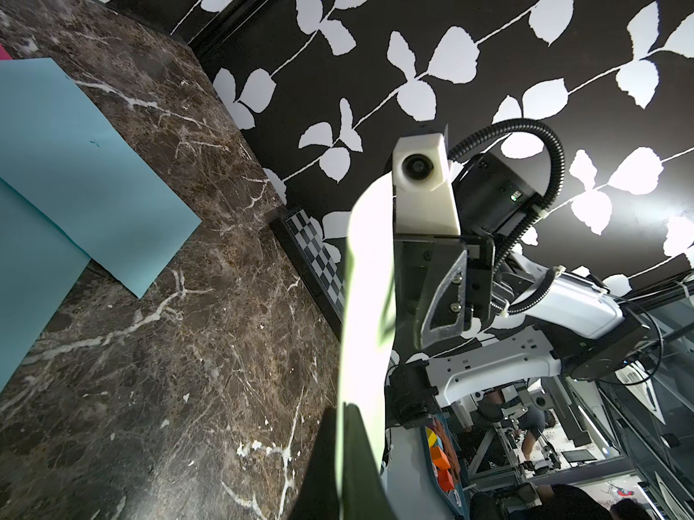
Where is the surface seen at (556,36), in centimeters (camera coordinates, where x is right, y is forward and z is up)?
(42.4, 59.8, 42.7)

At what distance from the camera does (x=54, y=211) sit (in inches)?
9.11

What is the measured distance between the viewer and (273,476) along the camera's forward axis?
32.4 centimetres

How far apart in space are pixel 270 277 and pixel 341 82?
0.46 metres

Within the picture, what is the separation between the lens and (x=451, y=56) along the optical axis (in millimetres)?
628

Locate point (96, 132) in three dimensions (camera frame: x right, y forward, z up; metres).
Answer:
(-0.271, 0.301, 0.129)

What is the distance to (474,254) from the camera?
21.3 cm

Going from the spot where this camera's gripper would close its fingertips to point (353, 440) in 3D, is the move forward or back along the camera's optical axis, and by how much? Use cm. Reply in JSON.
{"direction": "back", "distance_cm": 2.0}

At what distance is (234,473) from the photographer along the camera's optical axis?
283 mm

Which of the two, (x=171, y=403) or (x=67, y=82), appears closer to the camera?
(x=171, y=403)

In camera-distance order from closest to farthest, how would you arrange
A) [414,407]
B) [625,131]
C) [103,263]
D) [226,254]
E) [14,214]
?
[14,214], [103,263], [226,254], [414,407], [625,131]

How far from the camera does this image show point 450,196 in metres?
0.20

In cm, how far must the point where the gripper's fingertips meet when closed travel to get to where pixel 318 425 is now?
38.6

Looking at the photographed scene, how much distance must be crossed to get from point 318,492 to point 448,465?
934 millimetres

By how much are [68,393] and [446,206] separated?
11.35 inches

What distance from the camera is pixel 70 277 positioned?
22.4 centimetres

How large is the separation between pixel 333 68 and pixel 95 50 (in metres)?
0.45

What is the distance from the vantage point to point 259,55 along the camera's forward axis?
26.12 inches

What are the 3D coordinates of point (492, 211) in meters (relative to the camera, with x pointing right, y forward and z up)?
(0.126, 0.258, 0.040)

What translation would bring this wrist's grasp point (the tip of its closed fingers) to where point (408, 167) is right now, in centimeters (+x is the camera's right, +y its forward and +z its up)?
(4.4, 10.0, 10.7)

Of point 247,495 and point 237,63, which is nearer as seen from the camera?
point 247,495

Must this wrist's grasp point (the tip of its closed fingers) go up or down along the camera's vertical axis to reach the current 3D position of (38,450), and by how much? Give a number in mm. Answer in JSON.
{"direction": "down", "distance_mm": 61}

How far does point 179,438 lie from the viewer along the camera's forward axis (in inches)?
9.87

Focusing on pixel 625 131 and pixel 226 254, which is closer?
pixel 226 254

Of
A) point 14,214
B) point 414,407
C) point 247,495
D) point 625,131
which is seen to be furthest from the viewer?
point 625,131

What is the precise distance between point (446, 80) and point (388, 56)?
0.14 m

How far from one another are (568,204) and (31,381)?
916 mm
